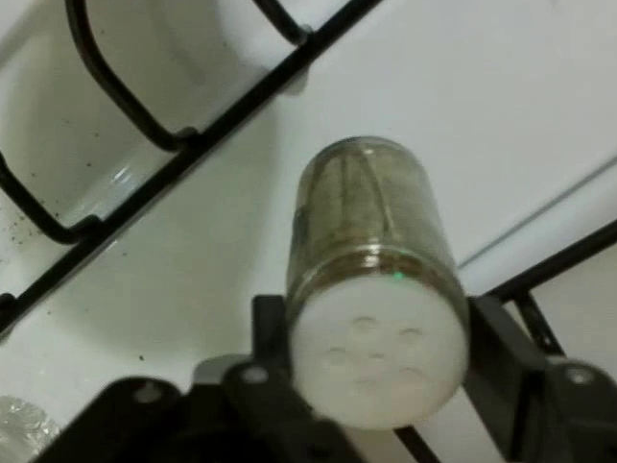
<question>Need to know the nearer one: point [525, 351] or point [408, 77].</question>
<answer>Point [525, 351] is in front.</answer>
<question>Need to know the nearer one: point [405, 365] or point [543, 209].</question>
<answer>Point [405, 365] is in front.</answer>
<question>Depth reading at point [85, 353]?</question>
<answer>Roughly 12.3in from the viewpoint.</answer>
